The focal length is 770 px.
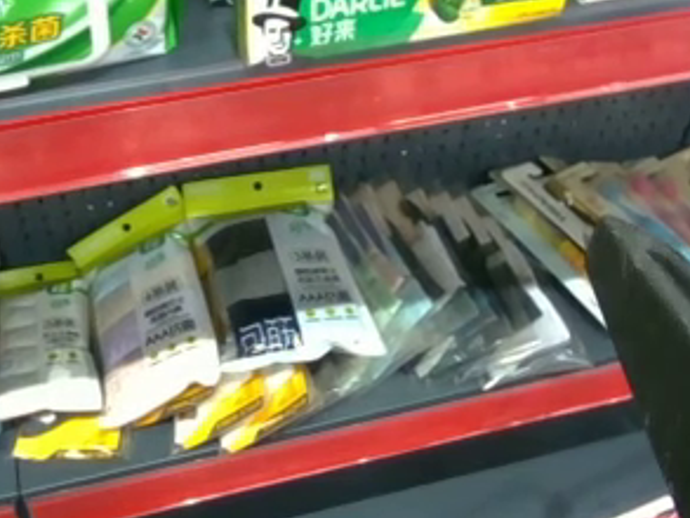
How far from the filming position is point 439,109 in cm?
43.2

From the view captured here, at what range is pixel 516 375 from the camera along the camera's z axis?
2.407 feet

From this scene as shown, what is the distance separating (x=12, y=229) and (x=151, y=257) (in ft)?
0.495

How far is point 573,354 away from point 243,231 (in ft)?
1.069

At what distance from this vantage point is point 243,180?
0.760 m

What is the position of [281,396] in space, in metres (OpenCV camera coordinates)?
(-0.057, 0.120, 0.667)

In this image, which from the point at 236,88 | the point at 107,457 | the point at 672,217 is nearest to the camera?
the point at 236,88

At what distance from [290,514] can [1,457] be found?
1.466 feet

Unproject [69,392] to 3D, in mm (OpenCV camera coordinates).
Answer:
(-247, 120, 664)

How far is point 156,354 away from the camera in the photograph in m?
0.666

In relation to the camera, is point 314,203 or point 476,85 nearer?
point 476,85

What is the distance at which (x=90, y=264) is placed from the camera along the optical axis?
75.5cm

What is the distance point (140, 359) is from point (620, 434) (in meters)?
0.723

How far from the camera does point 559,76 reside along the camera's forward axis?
451mm

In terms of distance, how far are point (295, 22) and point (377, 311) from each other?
374 millimetres

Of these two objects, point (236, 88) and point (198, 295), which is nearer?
point (236, 88)

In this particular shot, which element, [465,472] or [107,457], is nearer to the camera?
[107,457]

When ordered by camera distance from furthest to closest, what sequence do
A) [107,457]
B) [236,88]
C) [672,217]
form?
[672,217]
[107,457]
[236,88]

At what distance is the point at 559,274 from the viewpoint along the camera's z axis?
2.694 feet

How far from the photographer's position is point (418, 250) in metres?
0.789

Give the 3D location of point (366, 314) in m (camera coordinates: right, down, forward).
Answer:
(0.016, 0.049, 0.689)

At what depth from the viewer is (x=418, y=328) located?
2.402 ft

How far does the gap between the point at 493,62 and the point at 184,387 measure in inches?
14.95
